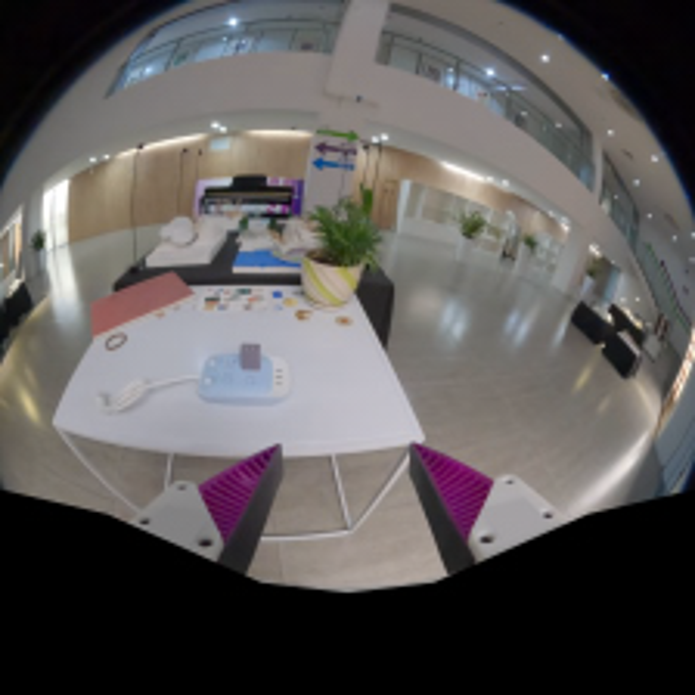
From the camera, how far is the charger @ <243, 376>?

48.1 cm

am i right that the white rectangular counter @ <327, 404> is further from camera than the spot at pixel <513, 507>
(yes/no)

Yes

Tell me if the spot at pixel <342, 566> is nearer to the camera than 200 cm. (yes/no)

Yes

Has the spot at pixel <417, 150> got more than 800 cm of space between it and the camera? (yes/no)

No

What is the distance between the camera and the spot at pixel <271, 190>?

338.6 cm

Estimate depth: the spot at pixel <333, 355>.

63.6 cm

